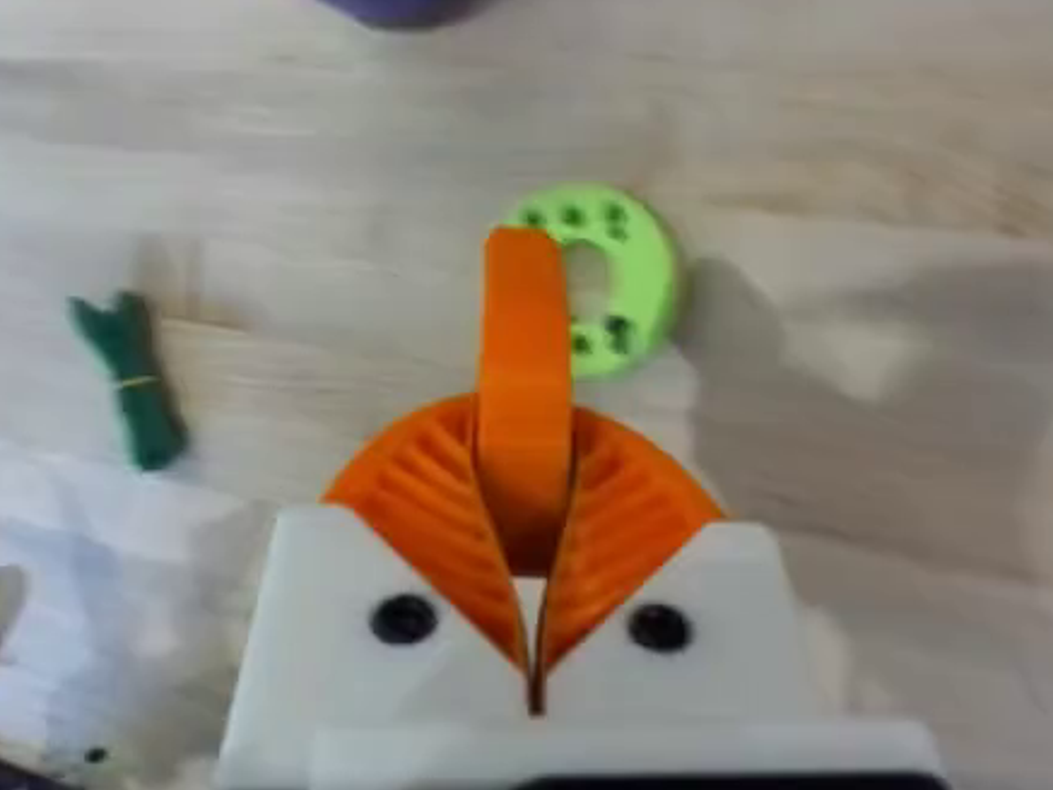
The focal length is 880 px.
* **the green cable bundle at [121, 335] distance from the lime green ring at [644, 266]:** 11 in
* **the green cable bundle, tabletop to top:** 1 in
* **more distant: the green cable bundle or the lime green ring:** the green cable bundle
